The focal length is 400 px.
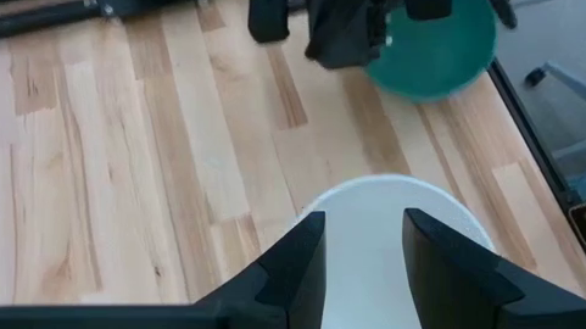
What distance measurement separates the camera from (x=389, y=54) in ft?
1.49

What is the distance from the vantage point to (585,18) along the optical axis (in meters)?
1.47

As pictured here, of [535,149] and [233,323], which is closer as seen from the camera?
[233,323]

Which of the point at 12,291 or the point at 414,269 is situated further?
the point at 12,291

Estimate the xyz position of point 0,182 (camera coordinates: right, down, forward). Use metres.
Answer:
(-0.306, 0.018, 0.440)

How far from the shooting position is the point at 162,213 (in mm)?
422

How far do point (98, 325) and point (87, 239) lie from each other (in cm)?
42.7

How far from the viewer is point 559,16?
147.7 centimetres

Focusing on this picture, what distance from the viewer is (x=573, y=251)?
0.39m

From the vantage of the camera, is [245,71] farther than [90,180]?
Yes

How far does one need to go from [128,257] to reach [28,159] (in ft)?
0.53

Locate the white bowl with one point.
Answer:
[384, 255]

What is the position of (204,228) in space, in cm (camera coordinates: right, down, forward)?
(-9.0, 6.5, 41.5)

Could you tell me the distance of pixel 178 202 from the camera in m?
0.42

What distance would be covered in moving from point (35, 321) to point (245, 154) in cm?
40.5

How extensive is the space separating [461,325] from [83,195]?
0.44 metres

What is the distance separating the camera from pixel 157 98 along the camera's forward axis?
46.9 cm

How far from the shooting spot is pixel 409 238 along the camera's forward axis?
0.10 meters
